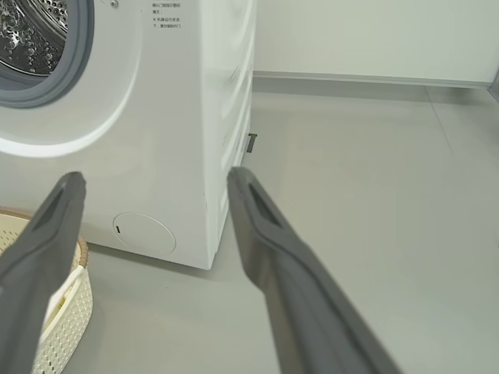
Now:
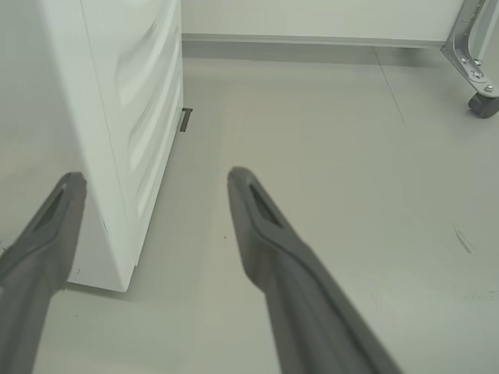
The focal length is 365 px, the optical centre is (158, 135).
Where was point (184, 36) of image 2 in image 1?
[256, 73]
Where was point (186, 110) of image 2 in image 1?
[251, 135]
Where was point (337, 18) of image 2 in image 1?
[389, 60]
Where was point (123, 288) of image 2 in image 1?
[208, 267]
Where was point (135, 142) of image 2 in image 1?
[225, 150]
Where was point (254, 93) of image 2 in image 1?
[313, 123]
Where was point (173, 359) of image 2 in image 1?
[249, 325]
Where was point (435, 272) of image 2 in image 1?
[476, 277]
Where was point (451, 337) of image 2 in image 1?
[490, 328]
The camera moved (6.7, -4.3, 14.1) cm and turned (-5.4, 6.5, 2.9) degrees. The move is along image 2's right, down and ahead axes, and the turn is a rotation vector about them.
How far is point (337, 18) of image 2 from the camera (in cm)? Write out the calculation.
Match in image 1: (389, 60)
Lens distortion: small
Corrected for the turn = (389, 60) rotated by (5.4, -6.5, -2.9) degrees = (335, 19)
Shift in x = 335 - 337 = -2 px, too small to triangulate
Estimated depth ~ 80.7 cm
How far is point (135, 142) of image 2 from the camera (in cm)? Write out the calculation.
Match in image 1: (225, 150)
Lens distortion: small
Corrected for the turn = (225, 150) rotated by (5.4, -6.5, -2.9) degrees = (183, 113)
Shift in x = 183 - 135 = 48 px
Pixels from centre = 183 - 158 = 25 px
Depth = (focal length * move right - pixels from centre * move ahead) / shift = (365 * 6.7 - 25 * 14.1) / 48 = (2445.5 - 352.5) / 48 = 2093 / 48 = 43.6 cm
